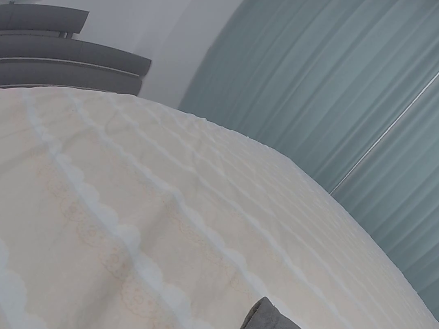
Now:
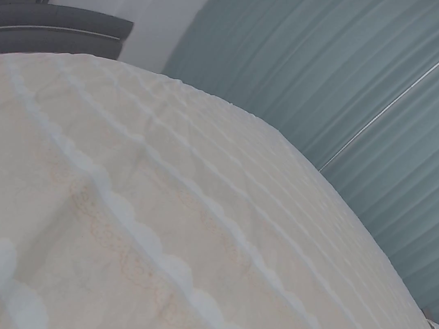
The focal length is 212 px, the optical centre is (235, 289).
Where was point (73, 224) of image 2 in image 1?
[168, 223]
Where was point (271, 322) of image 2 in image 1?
[300, 299]
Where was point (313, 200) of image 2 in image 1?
[326, 219]
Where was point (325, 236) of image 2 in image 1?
[338, 248]
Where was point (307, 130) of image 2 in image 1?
[317, 155]
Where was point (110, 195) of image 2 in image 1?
[186, 208]
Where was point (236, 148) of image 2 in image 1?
[259, 177]
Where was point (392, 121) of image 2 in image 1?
[395, 141]
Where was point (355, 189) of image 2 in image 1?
[365, 208]
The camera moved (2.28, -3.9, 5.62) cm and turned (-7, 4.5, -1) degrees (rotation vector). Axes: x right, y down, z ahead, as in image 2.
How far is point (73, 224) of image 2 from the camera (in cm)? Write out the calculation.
Same point in image 1: (168, 223)
Lens distortion: too large to triangulate
Depth by eye ≈ 9.8 cm
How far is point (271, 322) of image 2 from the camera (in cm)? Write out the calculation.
Same point in image 1: (300, 299)
Lens distortion: small
With the camera's turn undone = (300, 299) rotated by (7, -4.5, 1) degrees = (282, 274)
Parallax in y = 274 - 322 = -48 px
Pixels from centre = 274 - 289 = -15 px
Depth = (focal length · move down - pixels from centre · move ahead) / parallax = (212 · (-3.9) - (-15) · 5.62) / (-48) = (-826.8 - (-84.3)) / (-48) = -742.5 / (-48) = 15.5 cm
